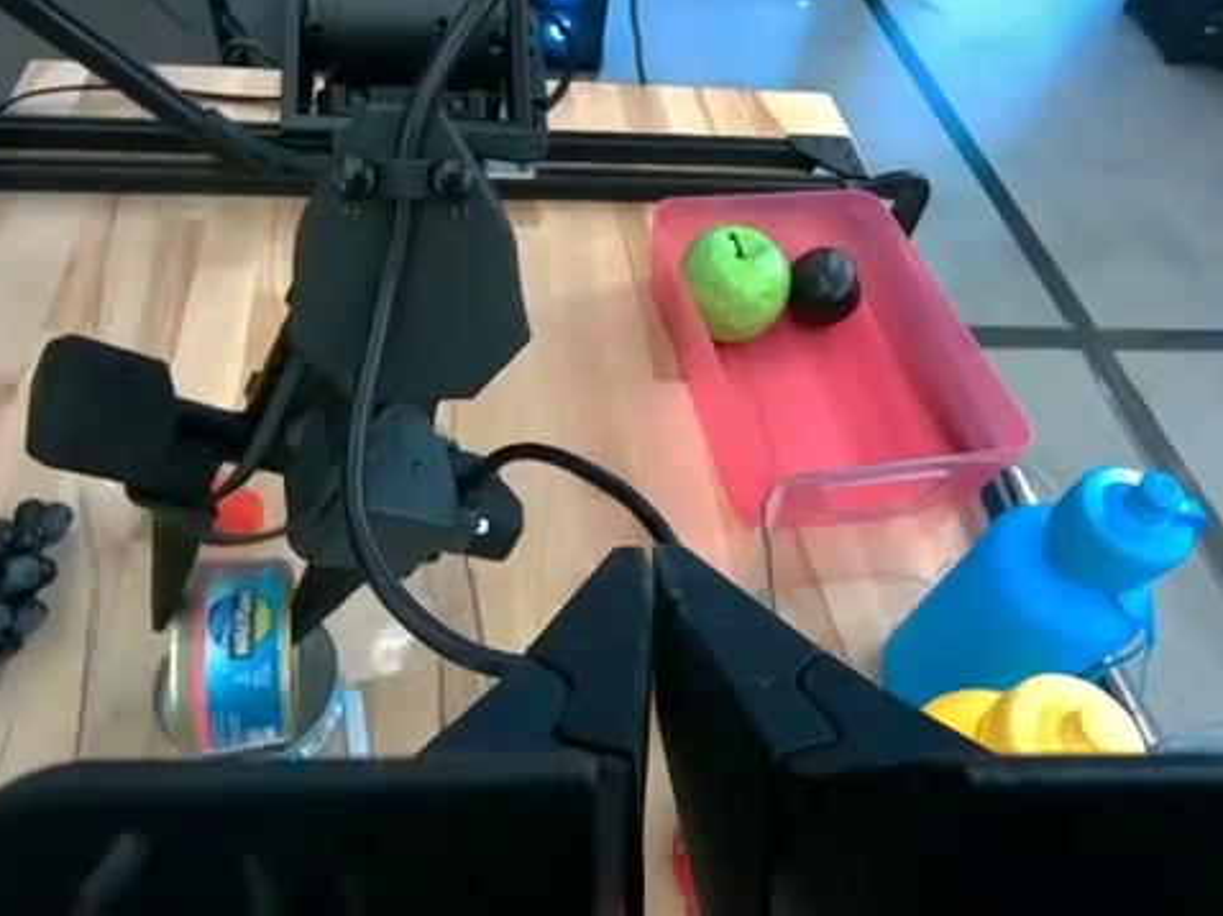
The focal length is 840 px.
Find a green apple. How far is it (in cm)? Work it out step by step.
Position in the image: (735, 267)
Endpoints: (712, 228), (765, 327)
Size in pixels = √((765 − 712)² + (327 − 228)²) = 112 px
Real size ≈ 7.8 cm
Distance from the camera = focal length × real size / size in pixels = 840 × 7.8 / 112 = 58.5 cm
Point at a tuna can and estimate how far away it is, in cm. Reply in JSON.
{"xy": [246, 687], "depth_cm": 34.3}
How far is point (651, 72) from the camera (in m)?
2.607
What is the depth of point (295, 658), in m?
0.383
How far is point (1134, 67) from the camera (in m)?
2.983
